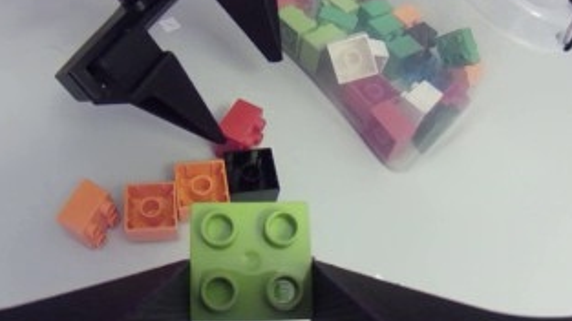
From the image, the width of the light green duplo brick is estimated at one inch.
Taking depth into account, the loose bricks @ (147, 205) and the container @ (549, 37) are nine inches apart.
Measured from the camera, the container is five inches away.
